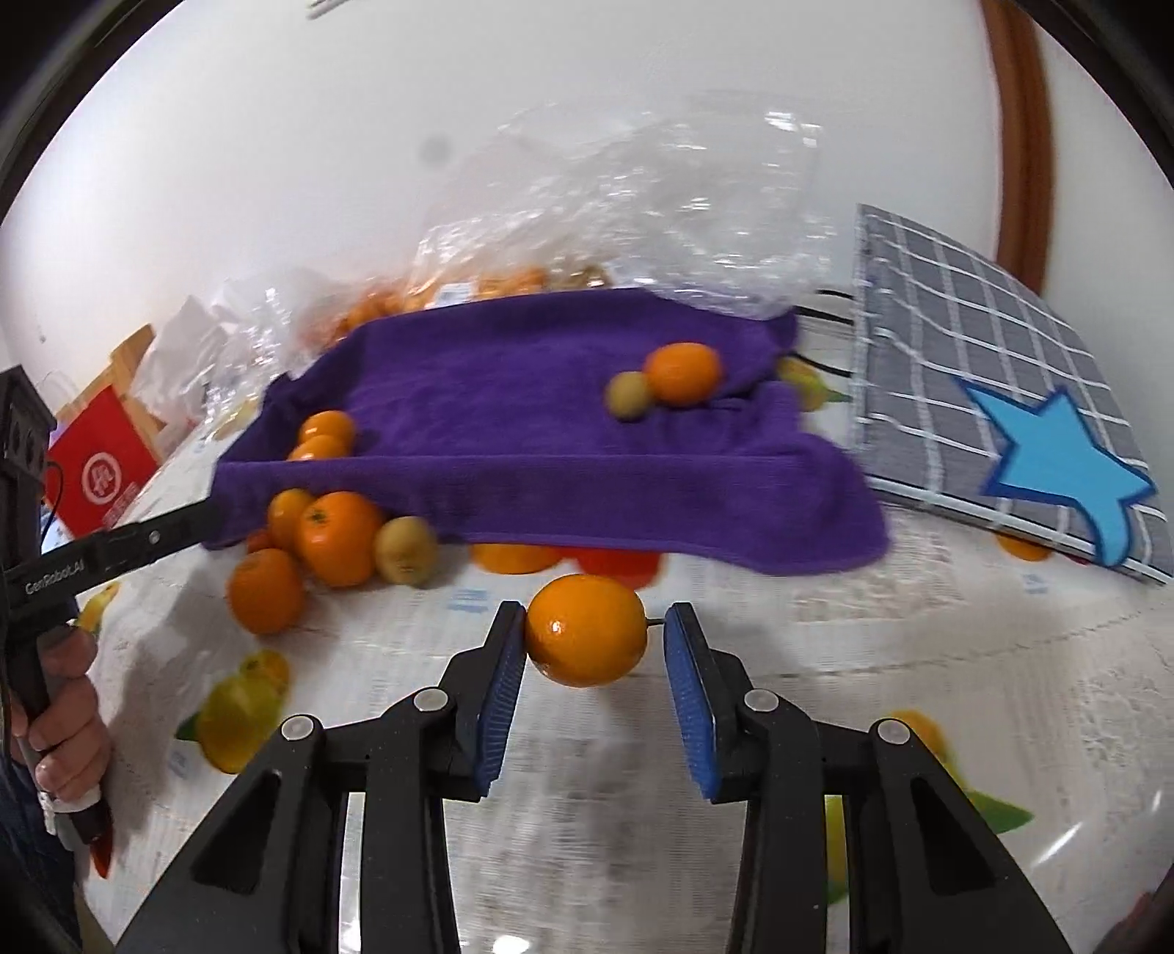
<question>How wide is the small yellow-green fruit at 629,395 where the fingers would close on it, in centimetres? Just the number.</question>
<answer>2.4</answer>
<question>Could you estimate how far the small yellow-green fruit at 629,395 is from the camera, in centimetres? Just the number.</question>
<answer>22.7</answer>
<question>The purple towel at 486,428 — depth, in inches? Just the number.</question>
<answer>9.9</answer>
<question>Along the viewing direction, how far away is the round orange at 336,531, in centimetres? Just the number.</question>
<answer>16.4</answer>
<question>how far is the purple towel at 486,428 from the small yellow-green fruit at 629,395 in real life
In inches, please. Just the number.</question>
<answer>3.3</answer>
